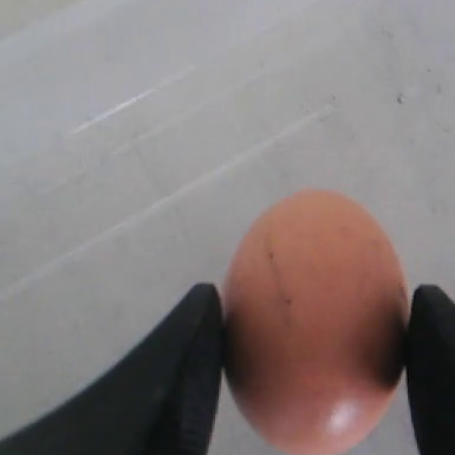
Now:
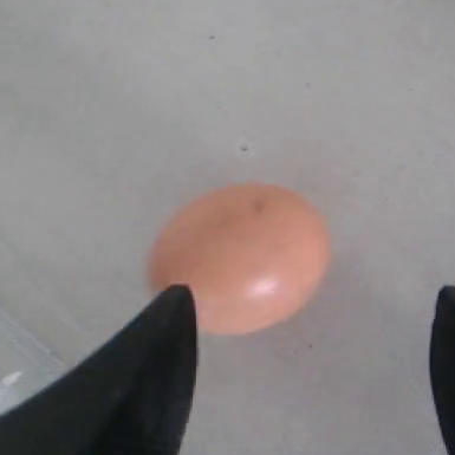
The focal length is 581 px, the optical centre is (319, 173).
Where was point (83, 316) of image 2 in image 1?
out of view
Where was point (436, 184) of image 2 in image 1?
out of view
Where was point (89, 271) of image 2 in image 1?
out of view
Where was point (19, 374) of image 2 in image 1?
out of view
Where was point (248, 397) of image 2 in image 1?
out of view
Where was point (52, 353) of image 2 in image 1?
out of view
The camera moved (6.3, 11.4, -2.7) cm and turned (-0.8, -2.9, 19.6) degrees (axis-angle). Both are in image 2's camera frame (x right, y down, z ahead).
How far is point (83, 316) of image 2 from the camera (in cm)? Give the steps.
Same point in image 1: out of view, so can't triangulate
Depth by eye: about 20.3 cm
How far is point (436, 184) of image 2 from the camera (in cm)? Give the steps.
Same point in image 1: out of view, so can't triangulate
Depth by eye: about 20.3 cm
